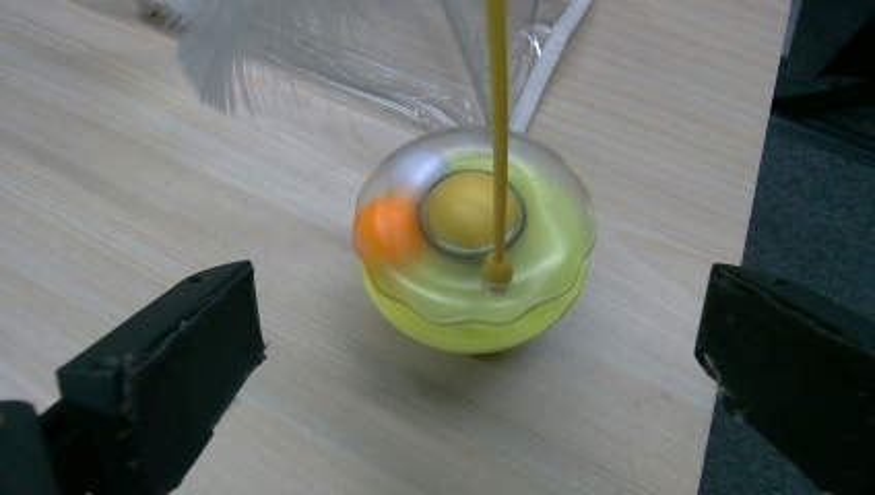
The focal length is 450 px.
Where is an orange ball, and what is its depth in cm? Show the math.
Pixel: (386, 229)
Endpoints: (353, 228), (417, 228)
Apparent span = 417 - 353 = 64 px
Actual span: about 2.3 cm
Distance from the camera = focal length * actual span / apparent span = 450 * 2.3 / 64 = 16.2 cm
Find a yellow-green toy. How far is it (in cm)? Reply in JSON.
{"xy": [477, 242], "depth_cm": 14.7}
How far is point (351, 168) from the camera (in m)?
0.23
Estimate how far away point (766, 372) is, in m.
0.07
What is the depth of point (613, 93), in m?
0.26
